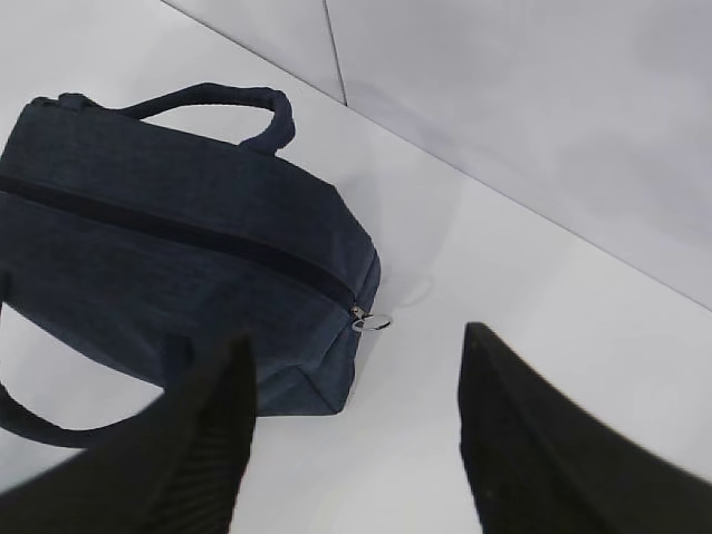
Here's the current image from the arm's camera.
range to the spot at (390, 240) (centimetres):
48.3
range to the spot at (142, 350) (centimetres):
30.1
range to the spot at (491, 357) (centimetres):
10.1
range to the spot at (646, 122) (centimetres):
31.2
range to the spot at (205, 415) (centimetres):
8.6
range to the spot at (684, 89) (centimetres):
27.8
